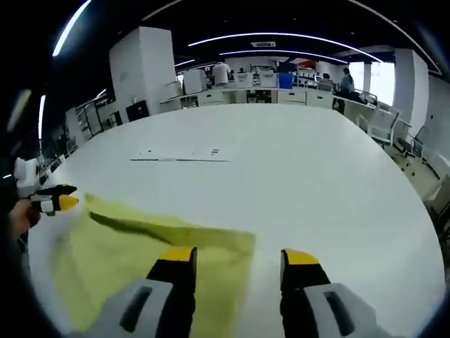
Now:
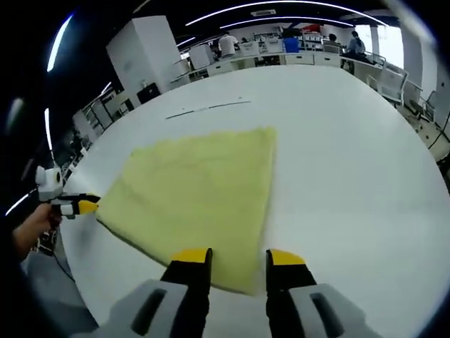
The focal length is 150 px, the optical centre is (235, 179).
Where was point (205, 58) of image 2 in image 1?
[198, 84]
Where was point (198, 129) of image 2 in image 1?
[154, 196]
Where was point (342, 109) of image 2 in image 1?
[349, 184]
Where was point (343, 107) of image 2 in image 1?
[349, 179]
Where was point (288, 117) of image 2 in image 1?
[277, 202]
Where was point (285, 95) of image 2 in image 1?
[275, 155]
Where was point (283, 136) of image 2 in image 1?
[264, 247]
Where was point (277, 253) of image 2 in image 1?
on the gripper
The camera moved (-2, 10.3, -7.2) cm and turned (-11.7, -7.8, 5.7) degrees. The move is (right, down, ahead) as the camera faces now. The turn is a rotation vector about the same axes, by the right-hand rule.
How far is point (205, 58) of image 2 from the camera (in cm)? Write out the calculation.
Same point in image 1: (198, 84)
Lens distortion: too large to triangulate
Depth by eye ≈ 170.3 cm
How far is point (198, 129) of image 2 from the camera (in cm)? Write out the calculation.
Same point in image 1: (154, 196)
Lens distortion: too large to triangulate
Depth by eye ≈ 31.1 cm
